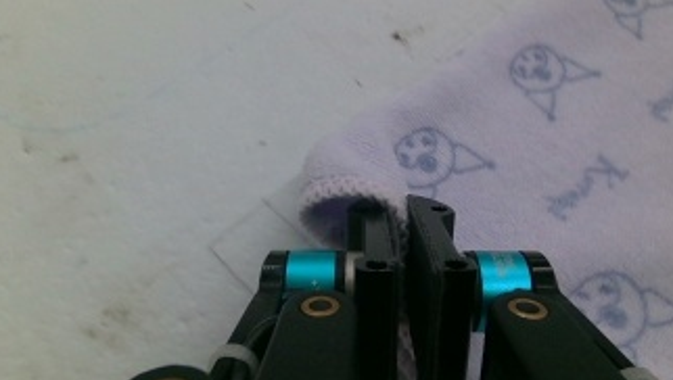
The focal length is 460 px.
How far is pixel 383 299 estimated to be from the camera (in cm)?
7.7

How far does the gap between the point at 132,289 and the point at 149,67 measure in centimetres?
8.0

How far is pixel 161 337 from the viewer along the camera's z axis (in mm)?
108

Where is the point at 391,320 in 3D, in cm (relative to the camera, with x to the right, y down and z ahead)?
(1.0, 2.3, 7.7)

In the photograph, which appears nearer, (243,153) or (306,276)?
(306,276)

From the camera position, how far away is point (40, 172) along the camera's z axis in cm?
13.5

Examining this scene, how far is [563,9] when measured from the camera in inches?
6.85

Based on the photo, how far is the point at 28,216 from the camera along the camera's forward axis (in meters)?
0.13

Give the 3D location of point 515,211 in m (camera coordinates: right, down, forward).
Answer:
(0.050, 0.006, 0.126)

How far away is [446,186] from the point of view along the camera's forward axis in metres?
0.13

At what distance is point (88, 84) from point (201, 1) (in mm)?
53

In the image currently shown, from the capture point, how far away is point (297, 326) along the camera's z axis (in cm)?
6.6

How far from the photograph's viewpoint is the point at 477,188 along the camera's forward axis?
0.13 meters

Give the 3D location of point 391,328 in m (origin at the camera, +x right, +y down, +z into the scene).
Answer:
(0.010, 0.024, 0.077)

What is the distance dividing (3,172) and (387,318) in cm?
12.4

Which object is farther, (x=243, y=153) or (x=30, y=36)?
(x=30, y=36)

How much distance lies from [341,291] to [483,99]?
0.313ft

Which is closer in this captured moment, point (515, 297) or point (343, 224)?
point (515, 297)

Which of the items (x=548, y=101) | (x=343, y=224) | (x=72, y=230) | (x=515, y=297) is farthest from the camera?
(x=548, y=101)

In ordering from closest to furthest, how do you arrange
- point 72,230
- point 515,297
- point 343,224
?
point 515,297 → point 343,224 → point 72,230

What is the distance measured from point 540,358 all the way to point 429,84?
4.28 inches

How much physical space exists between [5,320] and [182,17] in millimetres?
116

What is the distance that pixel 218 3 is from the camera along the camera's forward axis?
17.6 centimetres
